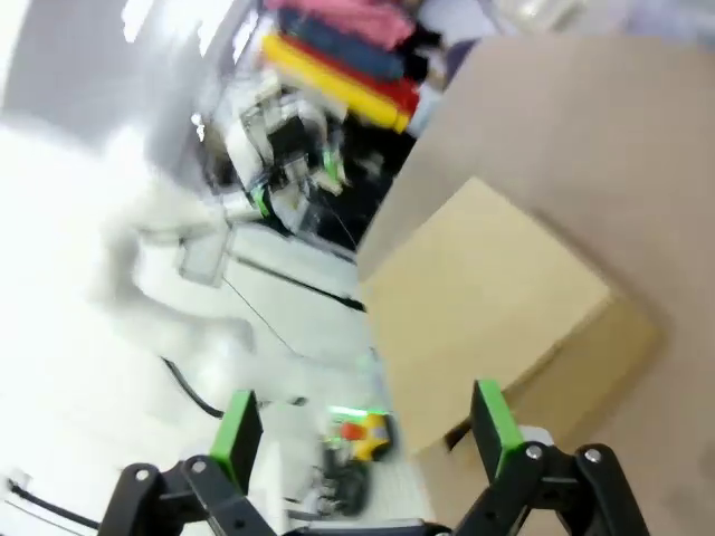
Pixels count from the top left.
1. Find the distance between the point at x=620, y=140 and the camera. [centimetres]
33.7 centimetres
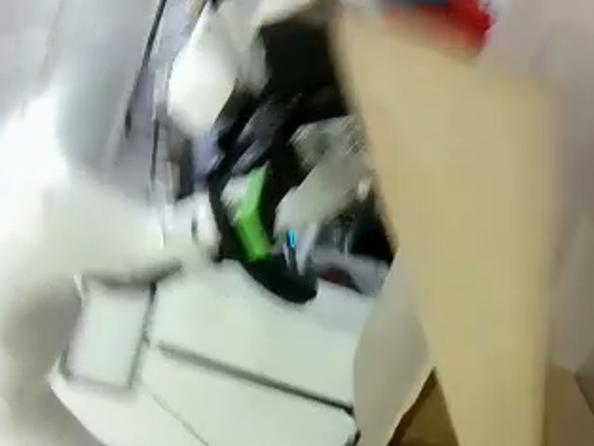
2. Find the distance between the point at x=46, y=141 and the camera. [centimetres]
443.6 centimetres
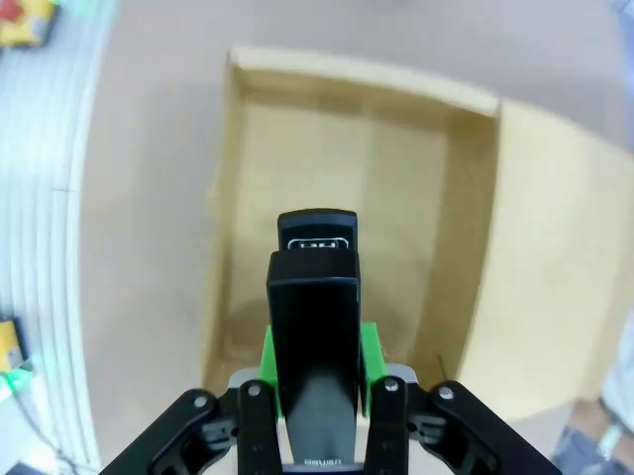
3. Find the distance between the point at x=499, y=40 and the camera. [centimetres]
28.7 centimetres
